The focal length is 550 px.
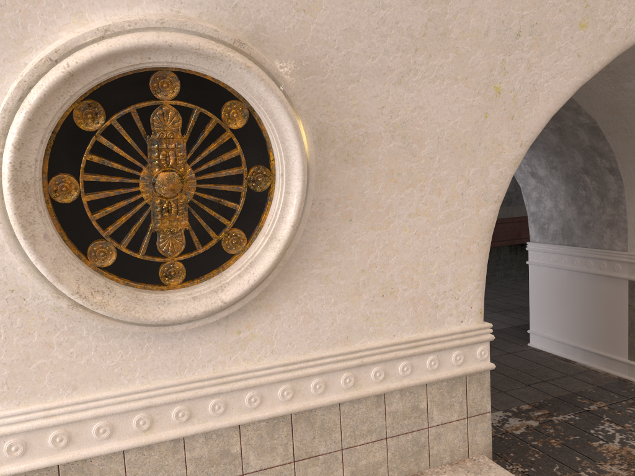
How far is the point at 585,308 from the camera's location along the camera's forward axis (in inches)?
225

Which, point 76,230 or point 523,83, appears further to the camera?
point 523,83

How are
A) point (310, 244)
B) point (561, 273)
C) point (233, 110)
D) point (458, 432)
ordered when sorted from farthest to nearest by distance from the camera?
point (561, 273), point (458, 432), point (310, 244), point (233, 110)

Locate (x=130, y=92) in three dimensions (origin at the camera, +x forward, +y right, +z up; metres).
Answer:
(2.36, -0.80, 0.62)

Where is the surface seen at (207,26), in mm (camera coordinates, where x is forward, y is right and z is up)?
(1892, -379, 727)

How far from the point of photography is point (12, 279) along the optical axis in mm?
2066

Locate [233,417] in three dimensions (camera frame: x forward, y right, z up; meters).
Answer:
(2.48, -0.38, -0.81)

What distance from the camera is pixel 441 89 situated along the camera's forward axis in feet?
8.07

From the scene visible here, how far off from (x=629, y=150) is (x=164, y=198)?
4385 mm

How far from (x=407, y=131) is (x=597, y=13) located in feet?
3.42

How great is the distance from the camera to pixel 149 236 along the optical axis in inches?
86.4

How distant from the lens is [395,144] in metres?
2.50

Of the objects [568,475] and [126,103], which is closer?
[126,103]

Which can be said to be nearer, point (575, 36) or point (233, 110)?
point (233, 110)

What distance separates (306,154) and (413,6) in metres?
0.73

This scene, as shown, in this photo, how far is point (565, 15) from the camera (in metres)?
2.48

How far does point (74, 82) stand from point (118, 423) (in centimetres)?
138

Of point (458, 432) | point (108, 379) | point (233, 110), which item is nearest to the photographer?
point (233, 110)

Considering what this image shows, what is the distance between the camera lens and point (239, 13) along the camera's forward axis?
197cm

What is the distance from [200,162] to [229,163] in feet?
0.46

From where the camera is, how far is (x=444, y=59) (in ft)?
7.82

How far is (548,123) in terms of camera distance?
537 centimetres

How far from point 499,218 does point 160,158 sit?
39.8 ft
